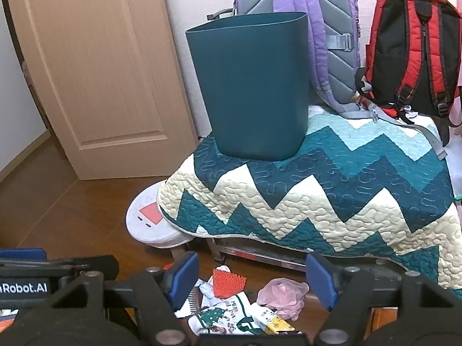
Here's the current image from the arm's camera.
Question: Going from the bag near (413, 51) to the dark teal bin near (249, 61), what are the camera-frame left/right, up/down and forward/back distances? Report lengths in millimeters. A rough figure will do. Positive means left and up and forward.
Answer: 419, -140, -131

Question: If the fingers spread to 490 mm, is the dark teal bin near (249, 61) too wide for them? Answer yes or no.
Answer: No.

